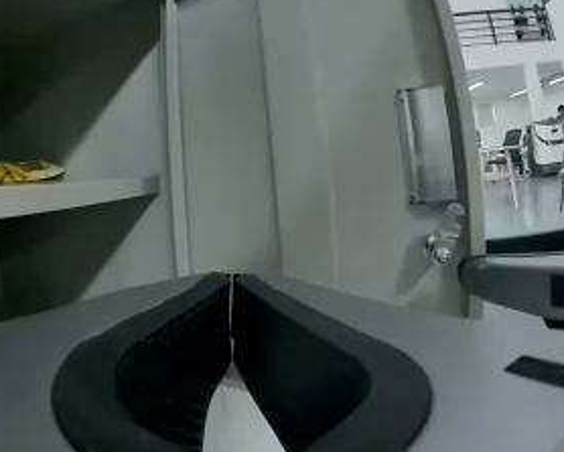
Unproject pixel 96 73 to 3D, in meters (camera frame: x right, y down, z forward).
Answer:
(-0.239, -0.184, 0.312)

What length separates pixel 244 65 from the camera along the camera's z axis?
24.2 cm

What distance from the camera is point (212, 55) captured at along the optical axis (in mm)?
248

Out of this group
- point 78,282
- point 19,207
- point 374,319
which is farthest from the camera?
point 78,282

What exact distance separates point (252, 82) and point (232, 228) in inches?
5.21

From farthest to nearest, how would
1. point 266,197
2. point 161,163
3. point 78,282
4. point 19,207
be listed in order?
point 78,282
point 161,163
point 266,197
point 19,207

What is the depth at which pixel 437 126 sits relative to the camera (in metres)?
0.217

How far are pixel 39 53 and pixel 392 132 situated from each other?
1.657ft

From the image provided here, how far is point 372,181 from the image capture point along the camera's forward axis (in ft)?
0.784

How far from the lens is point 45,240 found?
0.386 m

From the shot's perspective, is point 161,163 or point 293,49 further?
point 161,163

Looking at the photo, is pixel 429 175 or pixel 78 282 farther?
pixel 78 282

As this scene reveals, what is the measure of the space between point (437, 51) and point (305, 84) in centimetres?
10.9

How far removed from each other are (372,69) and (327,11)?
0.065m

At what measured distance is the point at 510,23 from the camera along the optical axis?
4134mm

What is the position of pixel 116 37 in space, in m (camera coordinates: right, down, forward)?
(-0.205, -0.225, 0.291)

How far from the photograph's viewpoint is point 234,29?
0.778ft

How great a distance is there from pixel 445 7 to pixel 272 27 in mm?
144

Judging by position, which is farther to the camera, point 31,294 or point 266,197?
point 31,294

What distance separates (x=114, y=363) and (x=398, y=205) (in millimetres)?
221

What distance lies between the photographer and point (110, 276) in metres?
0.361

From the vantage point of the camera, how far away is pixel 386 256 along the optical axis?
9.80 inches

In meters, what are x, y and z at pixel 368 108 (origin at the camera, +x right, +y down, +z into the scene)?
(0.070, -0.088, 0.227)
